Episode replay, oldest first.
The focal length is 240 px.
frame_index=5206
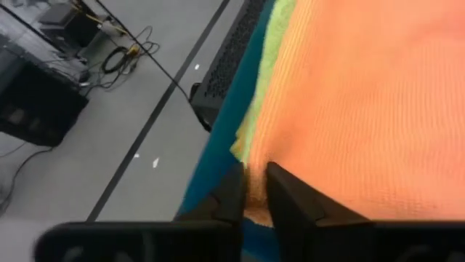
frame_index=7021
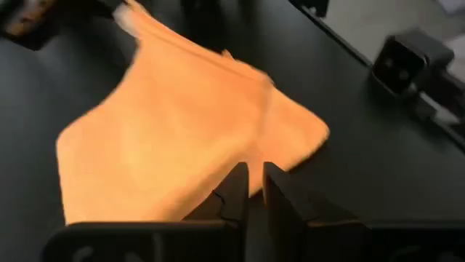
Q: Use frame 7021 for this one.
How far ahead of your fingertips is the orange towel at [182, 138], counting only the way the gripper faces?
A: 8.7 cm
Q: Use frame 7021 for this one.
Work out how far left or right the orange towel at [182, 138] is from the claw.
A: 5.4 cm left
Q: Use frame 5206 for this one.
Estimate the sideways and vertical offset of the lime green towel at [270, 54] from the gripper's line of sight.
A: 1.1 cm right; 5.2 cm up
